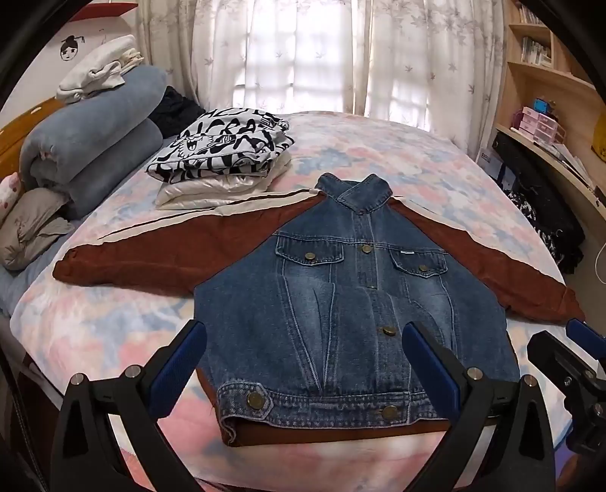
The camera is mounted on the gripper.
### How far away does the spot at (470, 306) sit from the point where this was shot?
303 mm.

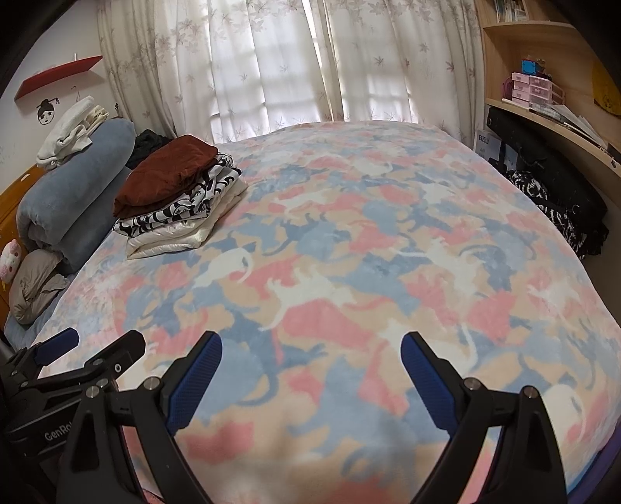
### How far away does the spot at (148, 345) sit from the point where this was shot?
316 mm.

